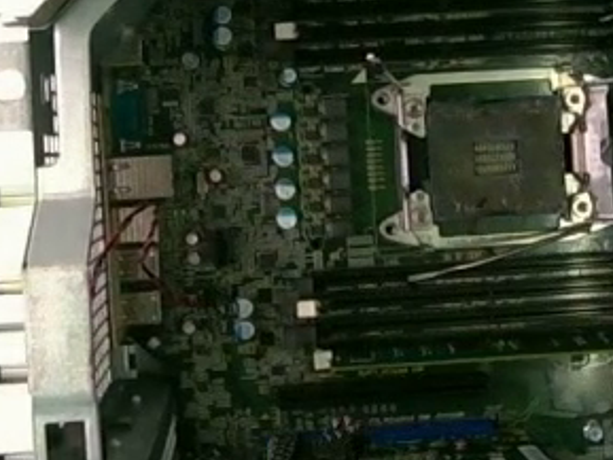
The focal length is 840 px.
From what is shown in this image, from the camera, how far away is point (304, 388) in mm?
367

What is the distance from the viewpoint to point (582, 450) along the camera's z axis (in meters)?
0.380

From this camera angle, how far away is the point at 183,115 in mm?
356

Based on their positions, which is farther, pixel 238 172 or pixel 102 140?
pixel 238 172

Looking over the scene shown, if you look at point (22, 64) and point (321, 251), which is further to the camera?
point (321, 251)

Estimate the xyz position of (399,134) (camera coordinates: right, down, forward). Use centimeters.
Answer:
(4.0, -4.1, 36.0)

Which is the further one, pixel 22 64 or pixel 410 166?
pixel 410 166

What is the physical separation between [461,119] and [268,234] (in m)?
0.096

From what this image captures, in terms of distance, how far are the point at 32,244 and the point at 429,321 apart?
0.200 metres

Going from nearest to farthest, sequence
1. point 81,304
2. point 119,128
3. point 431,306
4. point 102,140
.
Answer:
point 81,304, point 102,140, point 119,128, point 431,306

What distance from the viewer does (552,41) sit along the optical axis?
0.363 meters

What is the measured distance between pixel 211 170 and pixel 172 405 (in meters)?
0.098

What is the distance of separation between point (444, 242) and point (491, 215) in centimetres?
2.3

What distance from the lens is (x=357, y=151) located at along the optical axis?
36.2cm

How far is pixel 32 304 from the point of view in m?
0.209

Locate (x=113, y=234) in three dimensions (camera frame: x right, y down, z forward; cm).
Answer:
(-7.6, 0.1, 32.8)

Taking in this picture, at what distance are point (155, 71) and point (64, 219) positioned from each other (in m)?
0.151

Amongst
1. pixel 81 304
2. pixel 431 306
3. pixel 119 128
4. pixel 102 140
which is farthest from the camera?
pixel 431 306

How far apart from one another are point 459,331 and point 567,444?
0.226 feet

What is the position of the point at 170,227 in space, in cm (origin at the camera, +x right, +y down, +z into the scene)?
(-5.8, -0.1, 35.8)

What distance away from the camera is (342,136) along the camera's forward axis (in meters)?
0.355

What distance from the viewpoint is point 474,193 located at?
0.366m

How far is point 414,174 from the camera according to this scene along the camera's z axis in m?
0.364
